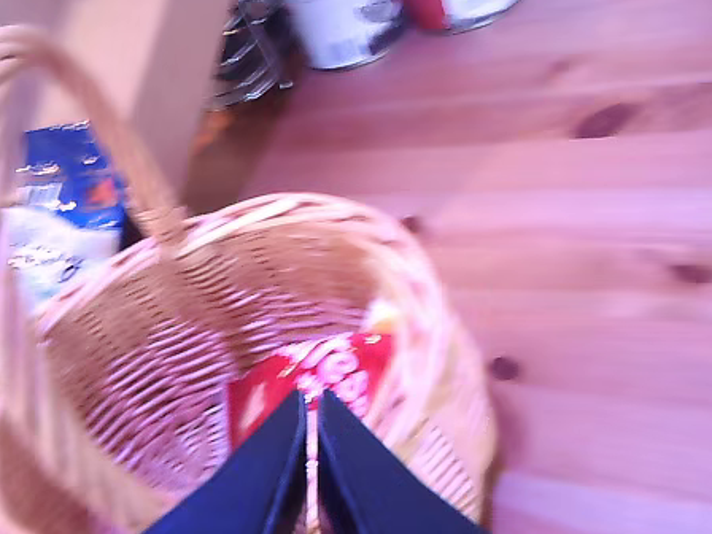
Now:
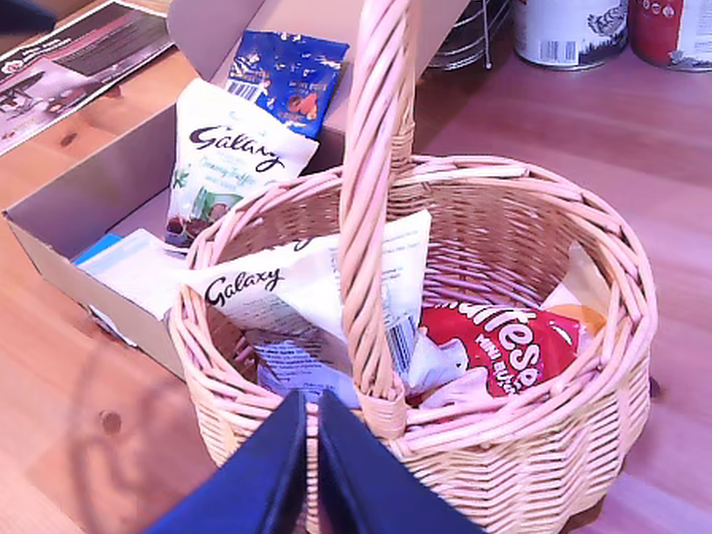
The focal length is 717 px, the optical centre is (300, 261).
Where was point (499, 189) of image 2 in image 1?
[280, 228]
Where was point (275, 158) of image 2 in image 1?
[76, 262]
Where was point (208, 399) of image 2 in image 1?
out of view
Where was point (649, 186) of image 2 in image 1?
[460, 158]
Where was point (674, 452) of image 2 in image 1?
[546, 430]
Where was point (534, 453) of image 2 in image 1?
hidden
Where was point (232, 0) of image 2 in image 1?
hidden
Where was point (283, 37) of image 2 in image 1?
[60, 128]
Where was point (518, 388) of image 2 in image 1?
hidden
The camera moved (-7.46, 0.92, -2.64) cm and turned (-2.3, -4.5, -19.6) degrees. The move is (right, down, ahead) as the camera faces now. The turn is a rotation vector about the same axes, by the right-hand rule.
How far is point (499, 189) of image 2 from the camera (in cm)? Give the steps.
In image 1: (280, 228)
Lens distortion: small
With the camera's turn undone = (280, 228) rotated by (2.3, 4.5, 19.6) degrees = (352, 204)
Parallax in x = 352 − 499 = -147 px
Pixels from centre = 352 − 300 = 52 px
Depth = (focal length × move right − pixels from centre × move ahead) ÷ parallax = (717 × (-7.46) − 52 × (-2.64)) ÷ (-147) = (-5348.82 − (-137.28)) ÷ (-147) = -5211.54 ÷ (-147) = 35.5 cm
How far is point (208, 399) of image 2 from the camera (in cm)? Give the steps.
In image 1: out of view, so can't triangulate
Estimated depth ≈ 28.5 cm
